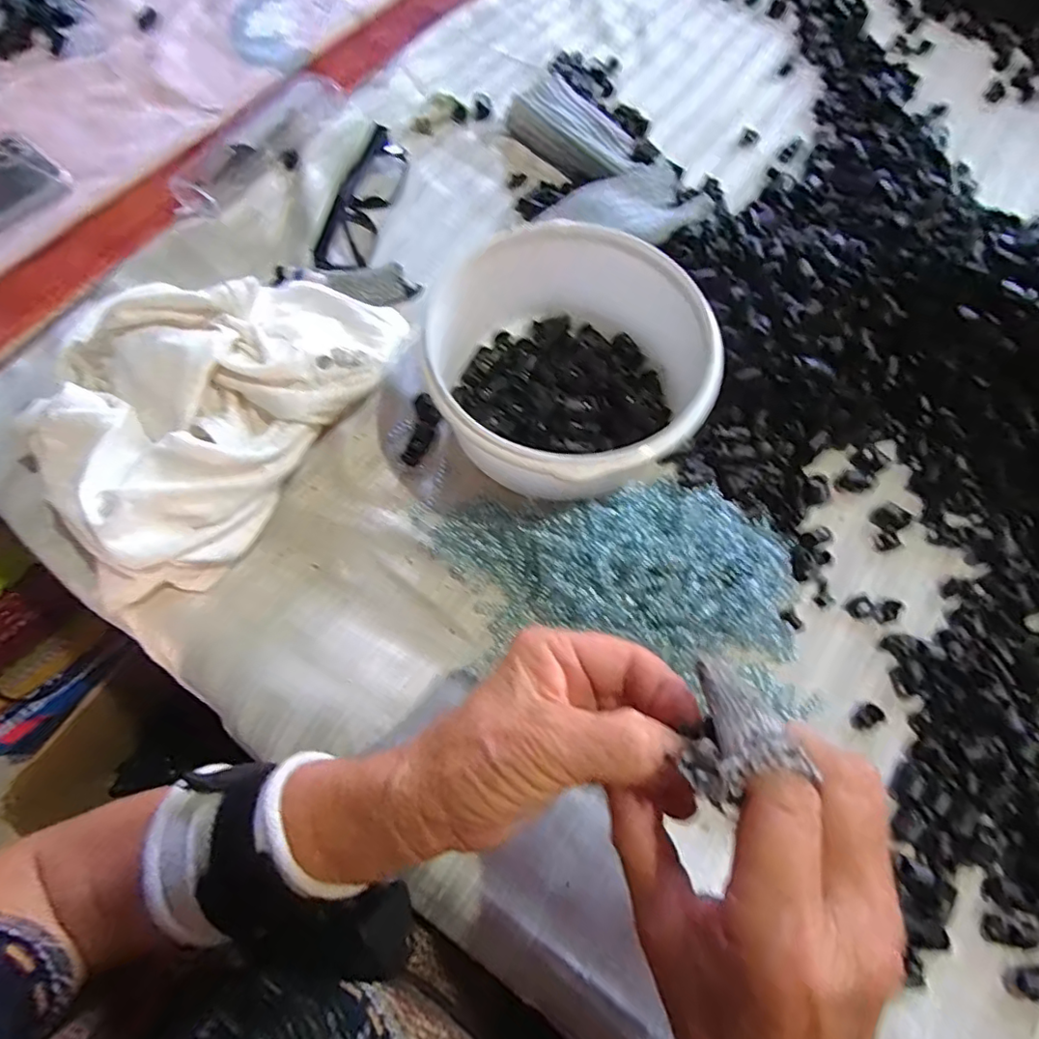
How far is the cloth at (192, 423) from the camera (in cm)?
34.1
